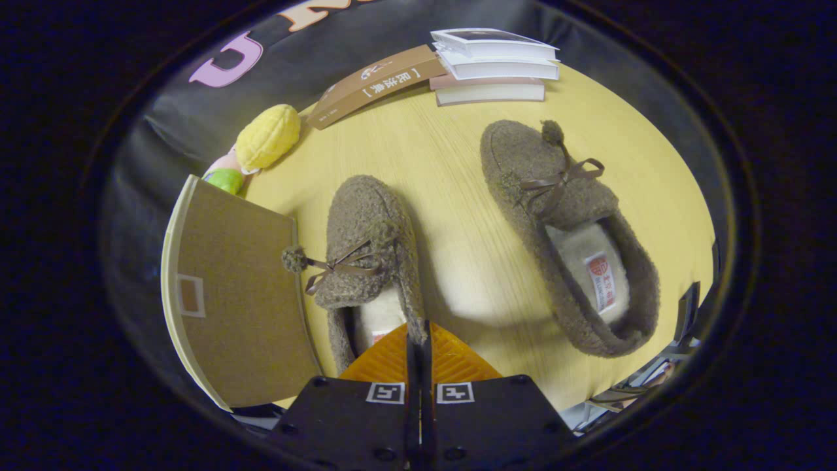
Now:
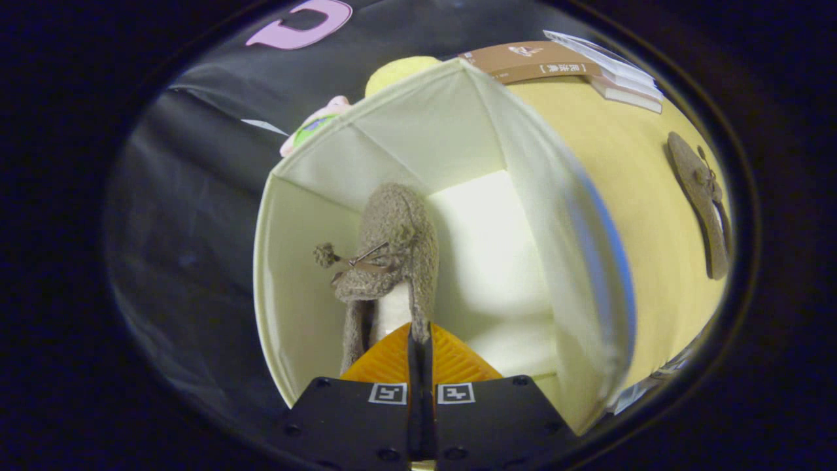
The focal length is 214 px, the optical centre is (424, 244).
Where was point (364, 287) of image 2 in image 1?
moved
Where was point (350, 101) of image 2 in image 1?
hidden
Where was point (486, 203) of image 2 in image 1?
hidden
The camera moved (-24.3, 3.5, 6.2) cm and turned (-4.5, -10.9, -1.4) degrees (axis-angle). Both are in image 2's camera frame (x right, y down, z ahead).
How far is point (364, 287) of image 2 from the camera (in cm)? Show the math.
Same point in image 1: it moved, so can't triangulate
Depth by eye ~ 13.9 cm
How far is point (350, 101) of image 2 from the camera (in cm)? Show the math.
Same point in image 1: hidden, so can't triangulate
Depth by eye ~ 57.2 cm
